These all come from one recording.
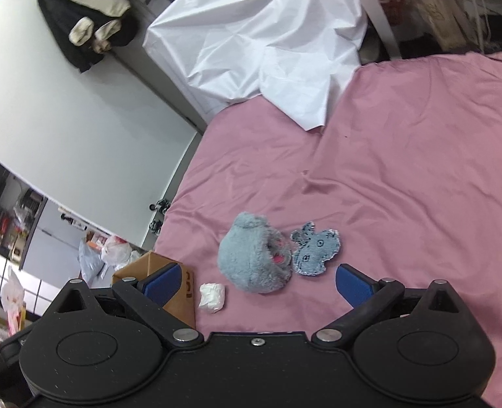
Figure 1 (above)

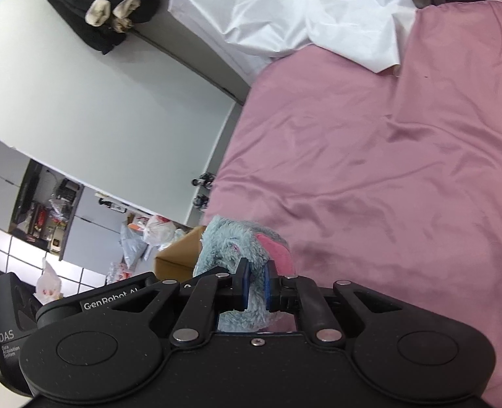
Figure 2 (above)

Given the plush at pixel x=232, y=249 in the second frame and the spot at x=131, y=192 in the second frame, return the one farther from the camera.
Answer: The spot at x=131, y=192 in the second frame
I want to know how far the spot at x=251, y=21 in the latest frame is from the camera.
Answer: 474 mm
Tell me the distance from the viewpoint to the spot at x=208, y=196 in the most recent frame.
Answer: 1343 mm
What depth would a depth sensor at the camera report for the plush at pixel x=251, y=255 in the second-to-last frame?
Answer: 262 mm
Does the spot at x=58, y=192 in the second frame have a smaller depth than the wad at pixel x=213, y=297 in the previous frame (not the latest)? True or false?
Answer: False
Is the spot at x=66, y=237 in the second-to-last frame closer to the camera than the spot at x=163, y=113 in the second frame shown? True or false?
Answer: False
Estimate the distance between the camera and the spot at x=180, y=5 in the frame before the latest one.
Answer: 554 mm
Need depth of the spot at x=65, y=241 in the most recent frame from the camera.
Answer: 1830 mm
